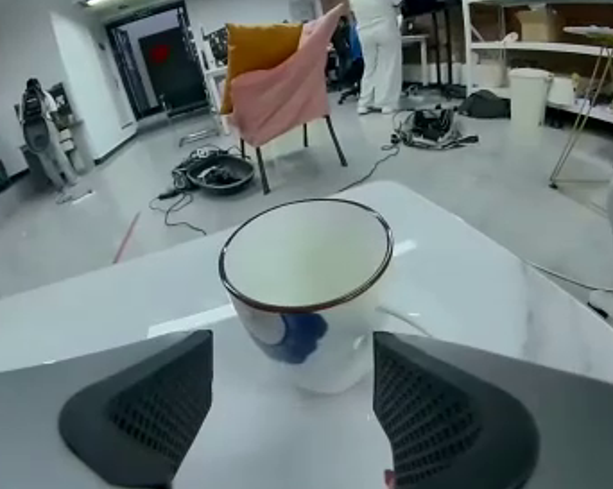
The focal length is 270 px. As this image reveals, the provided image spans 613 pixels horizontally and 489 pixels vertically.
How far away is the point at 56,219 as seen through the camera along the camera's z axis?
1682 mm

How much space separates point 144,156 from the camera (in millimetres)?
2762

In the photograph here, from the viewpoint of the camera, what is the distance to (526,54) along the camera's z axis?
1695 mm

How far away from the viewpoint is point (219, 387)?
0.569 feet

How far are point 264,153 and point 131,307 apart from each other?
1.869m

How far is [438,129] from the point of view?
1494 mm

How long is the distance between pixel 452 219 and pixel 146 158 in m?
3.276

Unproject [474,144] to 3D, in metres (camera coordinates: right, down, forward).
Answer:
(1.034, -0.577, 1.444)

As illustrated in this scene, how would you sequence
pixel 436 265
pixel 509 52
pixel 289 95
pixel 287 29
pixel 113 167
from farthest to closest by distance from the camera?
1. pixel 113 167
2. pixel 509 52
3. pixel 289 95
4. pixel 287 29
5. pixel 436 265

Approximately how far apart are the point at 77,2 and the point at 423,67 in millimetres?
5513

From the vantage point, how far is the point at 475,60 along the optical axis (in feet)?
7.094

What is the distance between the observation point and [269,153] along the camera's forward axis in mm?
1922

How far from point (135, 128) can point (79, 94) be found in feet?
7.175

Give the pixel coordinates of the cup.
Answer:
(305, 289)

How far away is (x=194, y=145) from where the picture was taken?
268.1 centimetres

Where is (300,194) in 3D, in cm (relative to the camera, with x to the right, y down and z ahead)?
(-3.0, -24.3, 130.5)

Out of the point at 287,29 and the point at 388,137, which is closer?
the point at 287,29

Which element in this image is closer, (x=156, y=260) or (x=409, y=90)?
(x=156, y=260)
